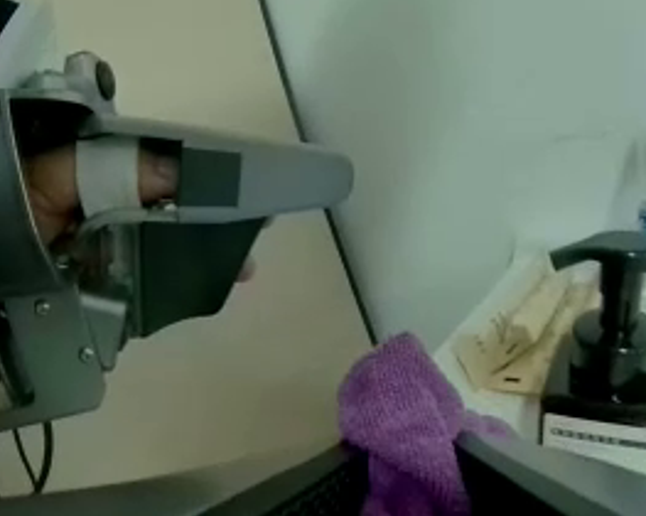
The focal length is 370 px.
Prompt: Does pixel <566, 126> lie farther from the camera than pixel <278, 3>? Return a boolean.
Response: false

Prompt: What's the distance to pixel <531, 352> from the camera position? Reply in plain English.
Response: Pixel <531, 352> sits about 232 millimetres away.

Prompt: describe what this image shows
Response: A hand working a grey gripper device at left, with a purple cloth at the bottom and a black pump dispenser beside some beige packets at right.

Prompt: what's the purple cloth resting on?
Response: the dark gripper jaw at the bottom

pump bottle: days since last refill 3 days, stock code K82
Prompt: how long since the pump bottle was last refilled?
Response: 3 days

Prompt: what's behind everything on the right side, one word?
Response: wall

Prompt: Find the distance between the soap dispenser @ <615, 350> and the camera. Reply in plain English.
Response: I'd estimate 126 millimetres.

